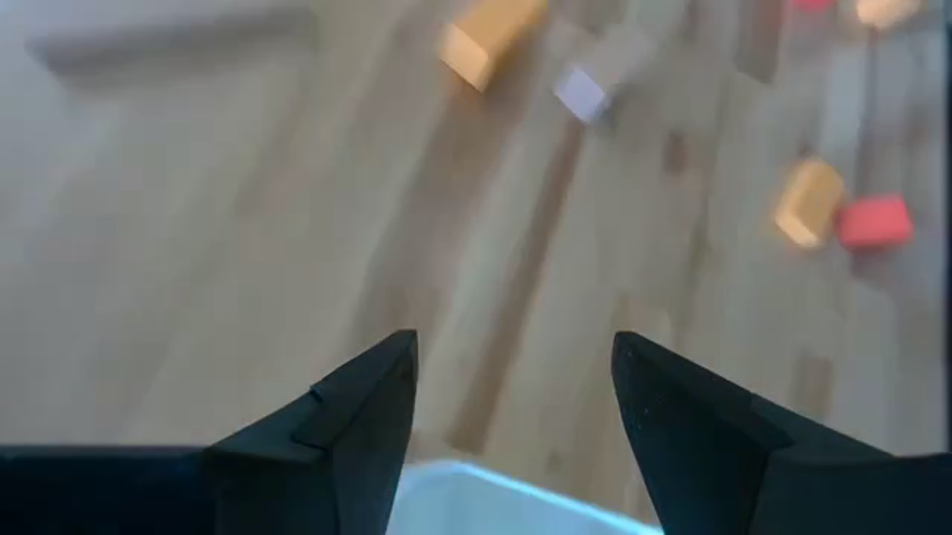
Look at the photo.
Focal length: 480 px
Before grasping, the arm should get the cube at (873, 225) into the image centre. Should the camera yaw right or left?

right

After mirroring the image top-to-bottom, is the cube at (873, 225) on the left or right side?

right

